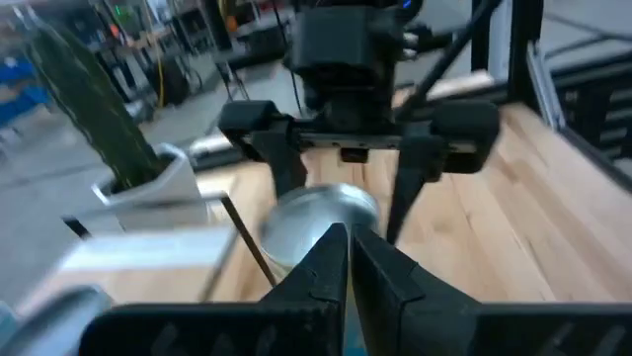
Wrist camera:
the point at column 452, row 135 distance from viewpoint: 194 mm
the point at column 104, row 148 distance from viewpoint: 421 mm
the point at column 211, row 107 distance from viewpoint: 4006 mm
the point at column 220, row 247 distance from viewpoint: 281 mm
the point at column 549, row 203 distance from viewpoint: 404 mm
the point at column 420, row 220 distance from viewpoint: 442 mm
